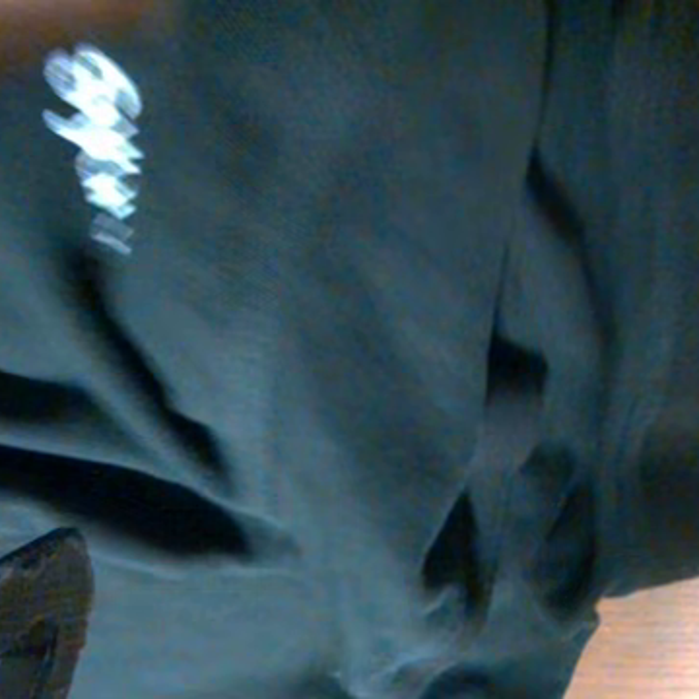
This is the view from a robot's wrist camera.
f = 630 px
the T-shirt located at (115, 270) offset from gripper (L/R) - left: 2.7 inches
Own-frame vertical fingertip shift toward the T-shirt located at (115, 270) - up
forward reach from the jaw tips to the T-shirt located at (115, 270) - 3.0 inches
